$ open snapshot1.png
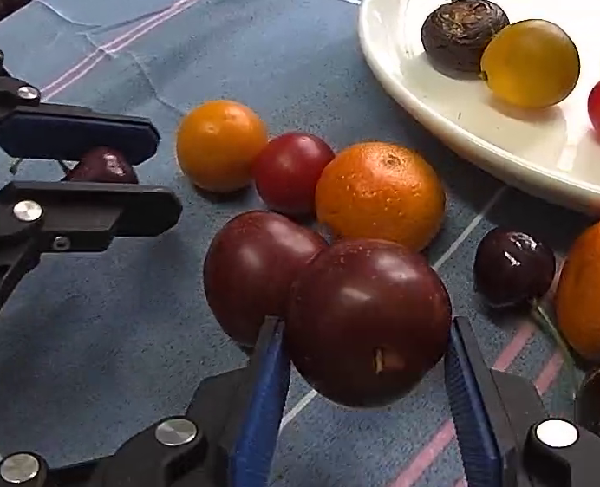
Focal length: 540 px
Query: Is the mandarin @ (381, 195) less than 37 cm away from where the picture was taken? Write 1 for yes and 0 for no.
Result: 1
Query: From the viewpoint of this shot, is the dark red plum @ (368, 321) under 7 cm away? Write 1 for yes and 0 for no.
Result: 0
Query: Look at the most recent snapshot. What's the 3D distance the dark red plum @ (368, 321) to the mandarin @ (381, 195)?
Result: It comes to 6.5 cm.
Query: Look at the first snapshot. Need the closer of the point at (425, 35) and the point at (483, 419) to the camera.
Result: The point at (483, 419) is closer to the camera.
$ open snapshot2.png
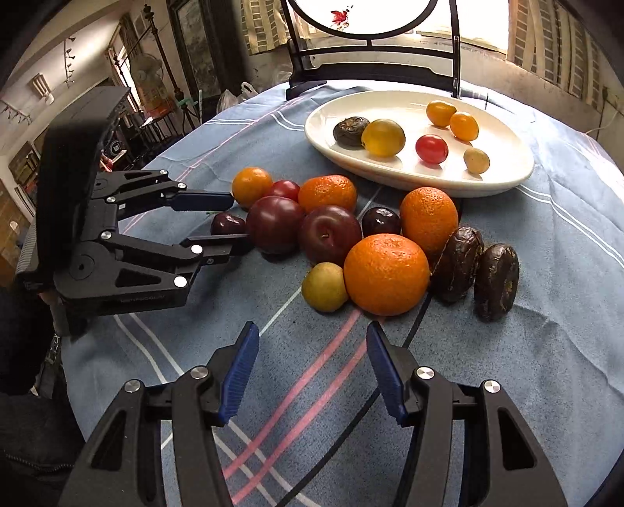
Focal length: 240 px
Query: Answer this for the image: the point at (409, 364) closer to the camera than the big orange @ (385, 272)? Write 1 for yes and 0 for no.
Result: 1
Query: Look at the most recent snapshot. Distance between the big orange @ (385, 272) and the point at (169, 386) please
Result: I get 10.3 cm.
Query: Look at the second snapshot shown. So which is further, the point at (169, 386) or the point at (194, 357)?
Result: The point at (194, 357) lies farther out.
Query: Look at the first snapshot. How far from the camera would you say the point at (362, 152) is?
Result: 17.5 cm, roughly.
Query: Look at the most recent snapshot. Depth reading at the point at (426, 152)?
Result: 17.8 cm or so.
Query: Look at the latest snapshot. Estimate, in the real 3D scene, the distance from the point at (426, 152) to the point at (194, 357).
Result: About 23.9 cm.
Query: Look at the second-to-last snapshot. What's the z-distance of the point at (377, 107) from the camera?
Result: Estimated at 23.5 cm.
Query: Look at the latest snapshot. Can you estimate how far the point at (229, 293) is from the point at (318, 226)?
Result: Around 7.5 cm, point to point.
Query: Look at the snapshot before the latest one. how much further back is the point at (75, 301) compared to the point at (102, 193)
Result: Estimated 4.9 cm.
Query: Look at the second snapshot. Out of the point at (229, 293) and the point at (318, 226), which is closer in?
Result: the point at (318, 226)
